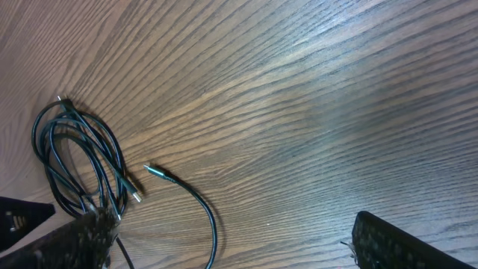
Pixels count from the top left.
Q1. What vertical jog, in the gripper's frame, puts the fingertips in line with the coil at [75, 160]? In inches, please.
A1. Move the gripper 4.4 in down.

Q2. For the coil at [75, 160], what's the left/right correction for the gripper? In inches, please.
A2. Roughly 9.4 in left.

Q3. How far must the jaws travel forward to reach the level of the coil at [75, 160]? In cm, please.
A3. 23.3 cm in the pointing direction.

